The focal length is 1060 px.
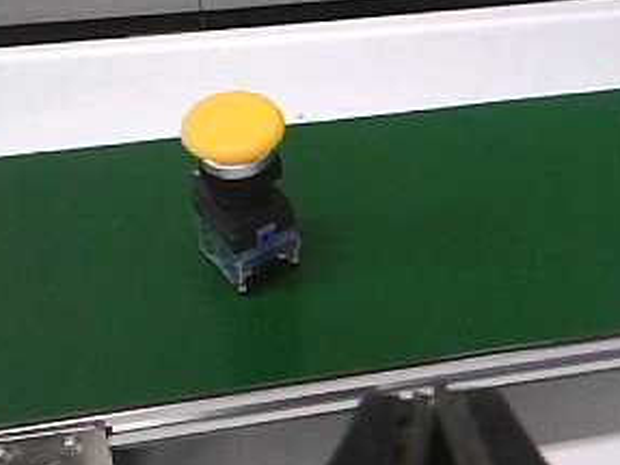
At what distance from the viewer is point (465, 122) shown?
0.50 meters

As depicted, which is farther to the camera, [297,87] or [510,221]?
[297,87]

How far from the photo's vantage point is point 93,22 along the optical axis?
67.3 cm

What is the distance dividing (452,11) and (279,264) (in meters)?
0.31

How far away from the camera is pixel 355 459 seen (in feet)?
0.33

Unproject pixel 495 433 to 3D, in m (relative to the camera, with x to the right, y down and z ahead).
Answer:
(0.018, 0.020, 0.104)

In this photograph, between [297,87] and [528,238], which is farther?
[297,87]

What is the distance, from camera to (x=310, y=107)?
619 millimetres

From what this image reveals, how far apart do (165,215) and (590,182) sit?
188 mm

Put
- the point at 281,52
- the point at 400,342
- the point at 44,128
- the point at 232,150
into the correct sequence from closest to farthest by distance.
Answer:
the point at 232,150 < the point at 400,342 < the point at 44,128 < the point at 281,52

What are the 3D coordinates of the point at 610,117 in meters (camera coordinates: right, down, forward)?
(0.143, -0.055, 0.493)

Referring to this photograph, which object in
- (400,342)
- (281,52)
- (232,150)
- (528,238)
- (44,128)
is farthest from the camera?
(281,52)

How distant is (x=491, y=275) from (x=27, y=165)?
0.21 metres

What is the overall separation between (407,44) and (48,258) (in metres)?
0.29

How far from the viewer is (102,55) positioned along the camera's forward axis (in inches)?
25.95

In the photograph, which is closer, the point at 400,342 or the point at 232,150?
the point at 232,150

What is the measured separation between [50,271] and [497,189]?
19.2 cm

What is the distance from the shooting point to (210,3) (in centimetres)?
66.9

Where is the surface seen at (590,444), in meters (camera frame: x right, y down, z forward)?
(0.122, 0.092, 0.452)

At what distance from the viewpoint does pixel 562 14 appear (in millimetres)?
677

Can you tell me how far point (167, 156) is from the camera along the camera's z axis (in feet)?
1.60

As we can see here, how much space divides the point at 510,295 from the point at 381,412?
1.049 feet

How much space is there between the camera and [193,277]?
0.44 metres
